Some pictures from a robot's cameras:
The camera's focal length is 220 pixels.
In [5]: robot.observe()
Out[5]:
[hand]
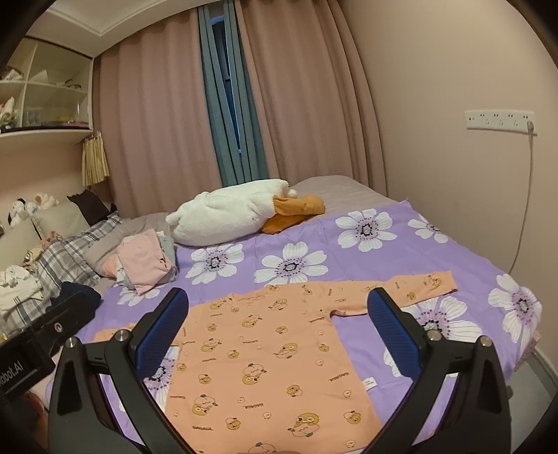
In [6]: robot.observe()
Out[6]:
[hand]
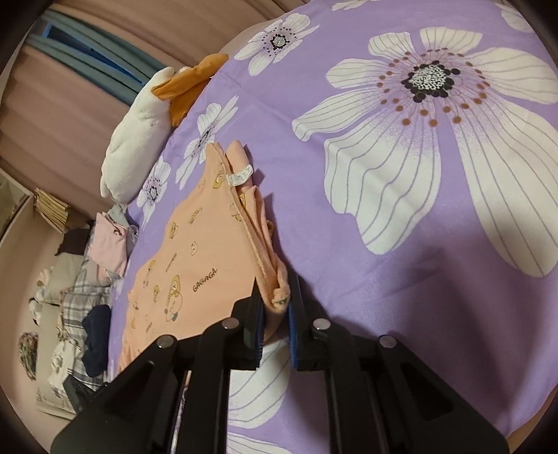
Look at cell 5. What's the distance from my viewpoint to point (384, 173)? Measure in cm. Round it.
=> 155 centimetres or so.
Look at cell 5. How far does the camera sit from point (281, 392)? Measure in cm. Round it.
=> It's roughly 27 centimetres from the lens.
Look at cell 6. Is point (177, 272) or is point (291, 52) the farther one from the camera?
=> Point (291, 52) is the farther one.
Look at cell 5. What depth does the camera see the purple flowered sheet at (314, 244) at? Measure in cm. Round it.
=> About 76 centimetres.
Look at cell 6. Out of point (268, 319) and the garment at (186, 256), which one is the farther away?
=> That would be the garment at (186, 256).
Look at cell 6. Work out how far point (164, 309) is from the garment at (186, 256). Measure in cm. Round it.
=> Straight line: 7 centimetres.
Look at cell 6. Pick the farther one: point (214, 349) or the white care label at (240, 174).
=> That would be the white care label at (240, 174).
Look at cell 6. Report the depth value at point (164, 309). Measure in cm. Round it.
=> Its depth is about 19 centimetres.
